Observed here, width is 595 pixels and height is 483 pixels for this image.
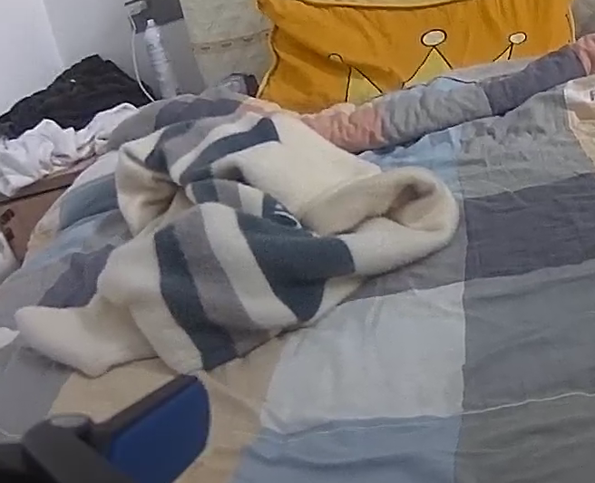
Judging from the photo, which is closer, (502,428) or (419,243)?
(502,428)

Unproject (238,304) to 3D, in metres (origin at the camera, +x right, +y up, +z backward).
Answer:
(-0.057, -0.059, -0.629)

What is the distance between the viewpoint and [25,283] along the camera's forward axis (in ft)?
3.220

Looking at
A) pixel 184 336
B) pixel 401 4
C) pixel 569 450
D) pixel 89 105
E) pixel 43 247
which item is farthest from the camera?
pixel 89 105

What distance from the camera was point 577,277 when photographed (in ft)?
1.810

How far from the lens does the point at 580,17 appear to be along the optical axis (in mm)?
1214

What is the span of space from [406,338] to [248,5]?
114.7cm

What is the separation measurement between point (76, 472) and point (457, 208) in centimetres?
67.6

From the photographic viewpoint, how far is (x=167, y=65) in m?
1.693

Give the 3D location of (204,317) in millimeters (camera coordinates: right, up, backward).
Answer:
(-92, -74, -648)

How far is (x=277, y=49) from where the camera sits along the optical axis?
4.491 ft

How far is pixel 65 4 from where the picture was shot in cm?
180.7

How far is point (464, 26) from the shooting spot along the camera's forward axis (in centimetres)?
120.7

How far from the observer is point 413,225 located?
700mm

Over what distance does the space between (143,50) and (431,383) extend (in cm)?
146.1

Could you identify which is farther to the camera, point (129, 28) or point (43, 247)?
point (129, 28)

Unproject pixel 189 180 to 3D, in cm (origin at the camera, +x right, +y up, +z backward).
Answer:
(-15.0, 8.2, -91.0)

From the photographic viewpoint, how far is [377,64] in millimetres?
1228

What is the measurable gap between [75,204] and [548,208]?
2.638ft

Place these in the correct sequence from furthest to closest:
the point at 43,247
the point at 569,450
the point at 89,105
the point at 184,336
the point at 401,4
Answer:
1. the point at 89,105
2. the point at 401,4
3. the point at 43,247
4. the point at 184,336
5. the point at 569,450

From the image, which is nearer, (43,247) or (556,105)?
(556,105)

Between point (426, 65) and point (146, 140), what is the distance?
530mm

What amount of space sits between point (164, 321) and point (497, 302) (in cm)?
32.1
